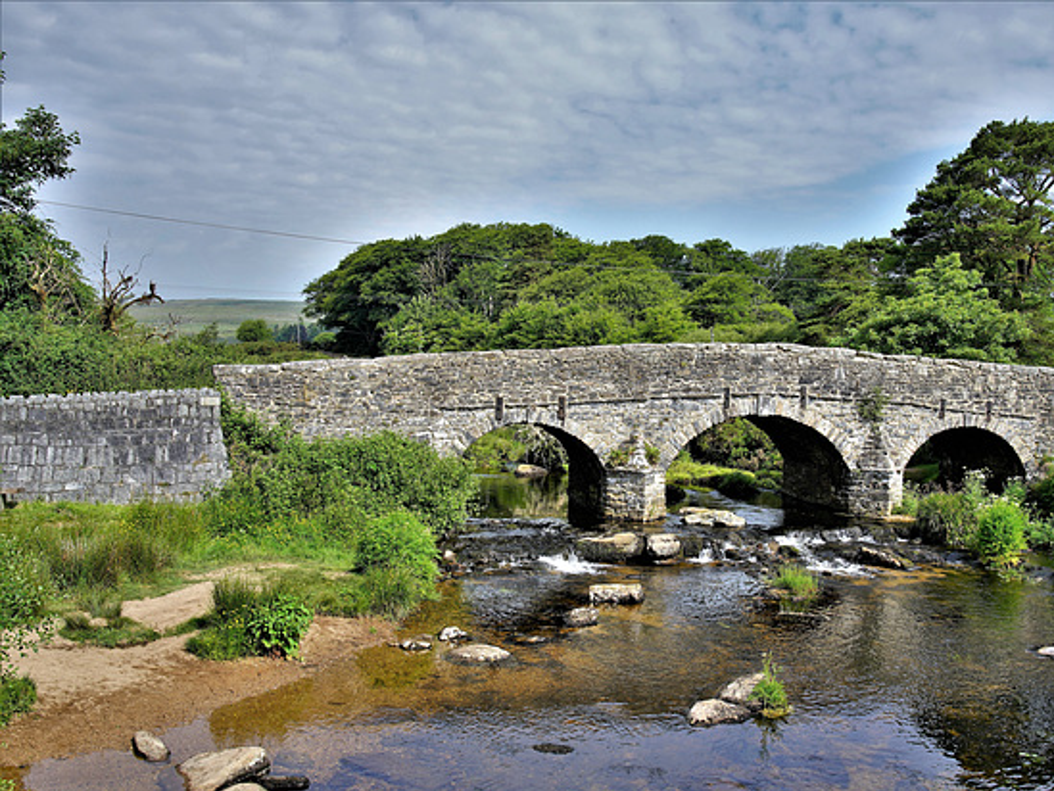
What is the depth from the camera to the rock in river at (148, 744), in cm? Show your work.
Edge pixels: (131, 737), (168, 758)
Actual span parallel to the image plane ≈ 37.3 cm
Span in the image = √((168 − 131)² + (758 − 737)²) = 43 px
Focal length ≈ 840 px
Distance = focal length × actual span / span in the image = 840 × 37.3 / 43 = 728.7 cm
